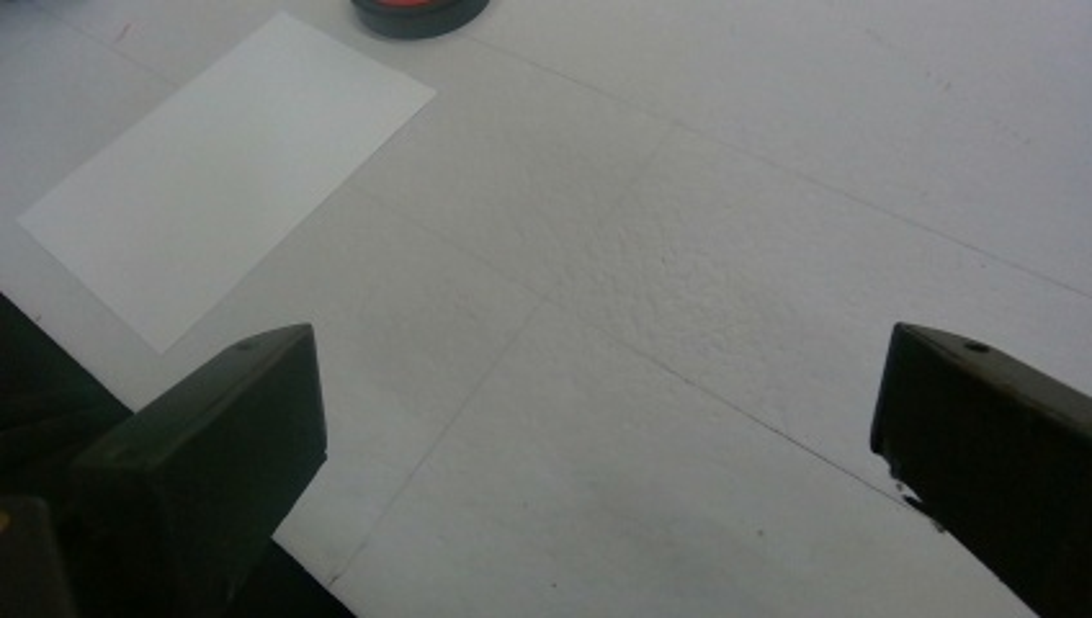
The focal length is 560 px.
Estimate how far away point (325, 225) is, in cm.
21.2
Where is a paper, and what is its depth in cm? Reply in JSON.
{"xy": [160, 222], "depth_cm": 21.9}
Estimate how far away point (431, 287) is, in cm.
19.7
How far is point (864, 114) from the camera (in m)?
0.215
